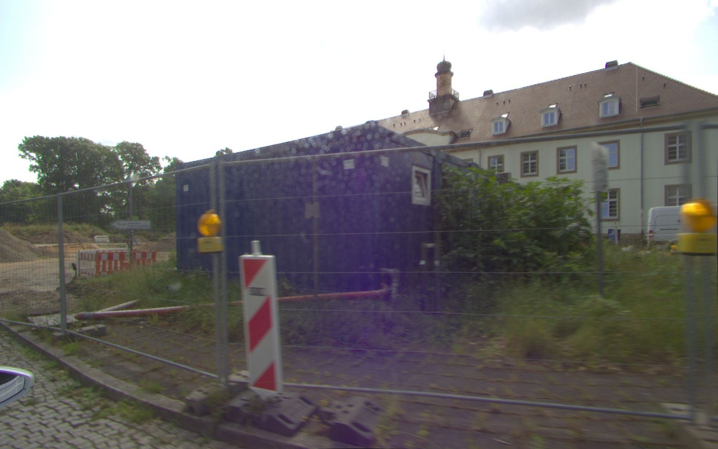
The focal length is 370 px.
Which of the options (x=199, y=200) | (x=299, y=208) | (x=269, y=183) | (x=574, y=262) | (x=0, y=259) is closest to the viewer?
(x=574, y=262)

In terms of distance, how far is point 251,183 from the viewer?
7.49m

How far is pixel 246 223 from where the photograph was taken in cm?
770

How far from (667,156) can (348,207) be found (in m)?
31.8

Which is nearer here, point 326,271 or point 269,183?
point 326,271

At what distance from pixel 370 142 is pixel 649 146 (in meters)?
31.6

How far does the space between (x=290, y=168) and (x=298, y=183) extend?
375 mm

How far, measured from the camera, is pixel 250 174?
7.56 m

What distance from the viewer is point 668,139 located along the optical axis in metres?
27.3

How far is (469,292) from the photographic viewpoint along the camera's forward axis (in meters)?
5.77

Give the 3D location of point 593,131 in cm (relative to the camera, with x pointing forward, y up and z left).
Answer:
(245, 64, -156)

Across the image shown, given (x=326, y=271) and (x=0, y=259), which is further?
(x=0, y=259)

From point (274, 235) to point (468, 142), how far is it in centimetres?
519

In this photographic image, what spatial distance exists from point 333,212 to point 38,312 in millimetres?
5455

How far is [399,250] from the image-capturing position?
6.43 metres

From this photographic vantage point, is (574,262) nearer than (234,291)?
Yes

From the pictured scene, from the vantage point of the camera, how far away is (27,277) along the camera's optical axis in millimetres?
14869

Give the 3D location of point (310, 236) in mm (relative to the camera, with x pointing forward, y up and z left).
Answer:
(6631, -95, 880)

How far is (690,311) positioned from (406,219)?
398 centimetres

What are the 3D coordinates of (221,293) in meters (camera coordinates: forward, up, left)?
(5.77, -0.93, 2.18)

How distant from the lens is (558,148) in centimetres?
3166

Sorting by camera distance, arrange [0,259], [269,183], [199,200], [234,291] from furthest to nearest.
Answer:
[0,259] → [199,200] → [269,183] → [234,291]

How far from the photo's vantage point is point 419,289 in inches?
245
